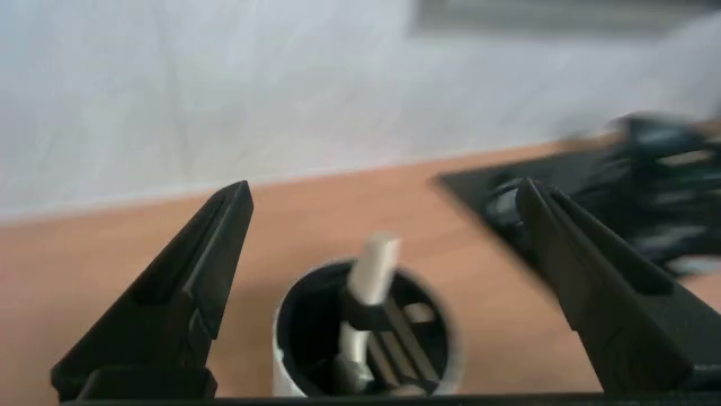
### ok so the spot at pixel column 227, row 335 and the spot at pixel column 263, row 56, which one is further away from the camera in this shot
The spot at pixel column 263, row 56.

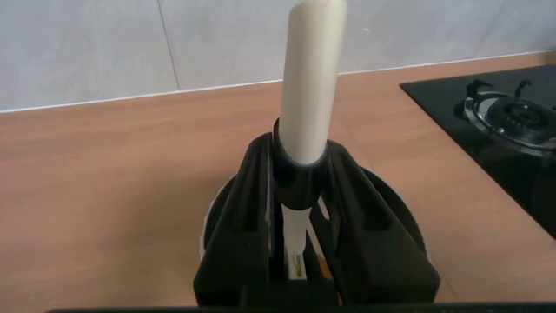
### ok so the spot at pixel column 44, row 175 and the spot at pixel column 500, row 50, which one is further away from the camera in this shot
The spot at pixel column 500, row 50.

